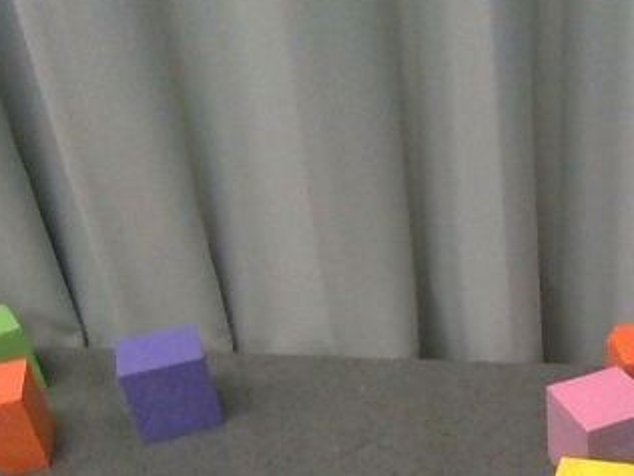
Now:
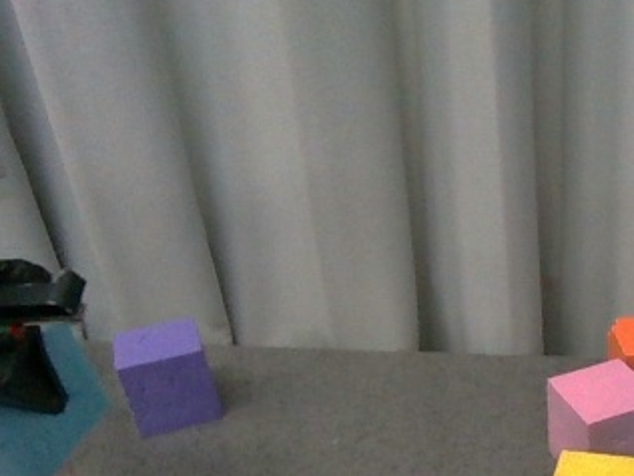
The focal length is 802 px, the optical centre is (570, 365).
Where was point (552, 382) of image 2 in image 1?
[552, 390]
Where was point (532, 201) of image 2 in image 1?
[532, 210]
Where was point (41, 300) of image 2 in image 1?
moved
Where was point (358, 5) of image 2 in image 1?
[359, 15]
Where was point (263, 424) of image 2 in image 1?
[264, 431]
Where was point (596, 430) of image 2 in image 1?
[595, 438]
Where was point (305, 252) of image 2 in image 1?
[306, 259]
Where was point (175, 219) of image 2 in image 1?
[177, 227]
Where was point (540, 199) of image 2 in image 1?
[540, 208]
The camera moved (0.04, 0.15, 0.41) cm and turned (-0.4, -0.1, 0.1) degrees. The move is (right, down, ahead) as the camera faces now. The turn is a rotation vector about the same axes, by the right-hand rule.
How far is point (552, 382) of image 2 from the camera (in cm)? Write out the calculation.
Same point in image 1: (552, 390)
Lens distortion: small
With the camera's turn undone = (552, 390) rotated by (0.4, 0.1, -0.1) degrees = (553, 384)
Parallax in y = 384 - 382 = 2 px, too small to triangulate
Depth ≈ 54.2 cm
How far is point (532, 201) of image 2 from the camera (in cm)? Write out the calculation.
Same point in image 1: (532, 210)
Lens distortion: small
With the camera's turn undone = (532, 210) rotated by (0.4, 0.1, -0.1) degrees = (533, 204)
Parallax in y = 204 - 201 = 3 px, too small to triangulate
Depth ≈ 65.1 cm
